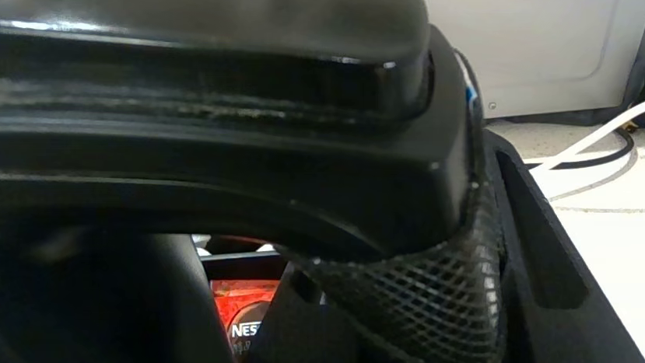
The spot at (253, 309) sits 316 millimeters from the camera.
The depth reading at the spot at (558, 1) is 443 millimeters.
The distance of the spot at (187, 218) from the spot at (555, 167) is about 478 millimeters.
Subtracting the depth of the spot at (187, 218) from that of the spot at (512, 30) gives 401 millimeters.
